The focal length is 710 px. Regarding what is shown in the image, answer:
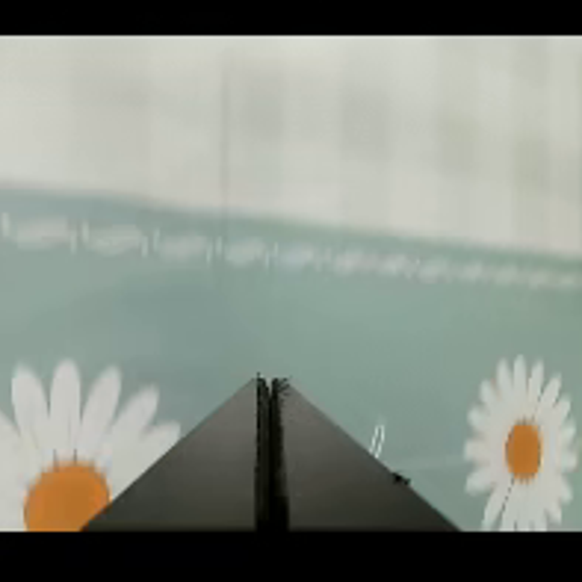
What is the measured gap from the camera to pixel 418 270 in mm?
437

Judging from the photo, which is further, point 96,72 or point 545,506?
point 545,506

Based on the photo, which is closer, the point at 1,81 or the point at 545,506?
the point at 1,81

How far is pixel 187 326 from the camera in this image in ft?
1.133

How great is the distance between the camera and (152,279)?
0.336 metres

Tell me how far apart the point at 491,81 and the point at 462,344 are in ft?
0.597

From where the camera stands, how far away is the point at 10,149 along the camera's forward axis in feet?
0.989

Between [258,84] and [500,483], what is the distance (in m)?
0.296

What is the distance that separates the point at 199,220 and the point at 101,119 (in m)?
0.066

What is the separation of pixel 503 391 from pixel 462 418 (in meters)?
0.043

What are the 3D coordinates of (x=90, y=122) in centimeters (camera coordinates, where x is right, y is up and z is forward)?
(-9.1, 7.7, 32.2)

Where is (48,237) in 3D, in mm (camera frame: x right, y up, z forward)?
(-106, 23, 309)

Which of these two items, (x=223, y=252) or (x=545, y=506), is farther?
(x=545, y=506)

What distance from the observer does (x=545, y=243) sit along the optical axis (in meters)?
0.510

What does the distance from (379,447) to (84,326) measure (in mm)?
187

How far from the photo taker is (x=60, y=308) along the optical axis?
0.311m

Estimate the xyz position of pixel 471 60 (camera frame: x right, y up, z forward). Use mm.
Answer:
(120, 153, 475)

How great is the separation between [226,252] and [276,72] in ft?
0.340

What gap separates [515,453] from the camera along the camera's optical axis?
47.8 centimetres

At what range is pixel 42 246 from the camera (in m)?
0.308

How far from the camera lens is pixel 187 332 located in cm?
34.5
